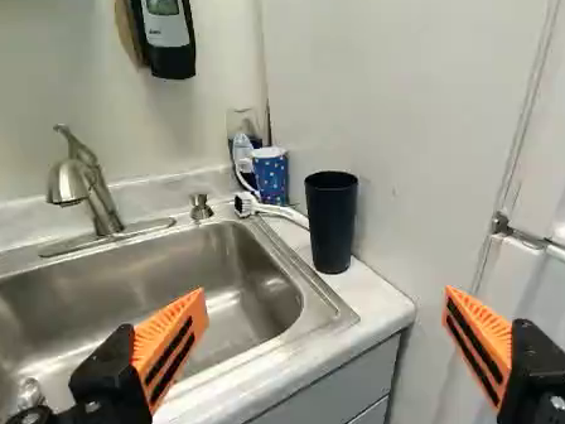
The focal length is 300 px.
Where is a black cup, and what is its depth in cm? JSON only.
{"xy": [333, 221], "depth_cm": 48.0}
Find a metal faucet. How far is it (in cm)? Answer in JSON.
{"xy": [97, 200], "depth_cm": 58.0}
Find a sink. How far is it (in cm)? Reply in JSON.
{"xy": [159, 266], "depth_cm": 67.8}
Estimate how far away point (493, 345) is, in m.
0.127
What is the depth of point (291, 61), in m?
0.611
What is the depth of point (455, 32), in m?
0.312
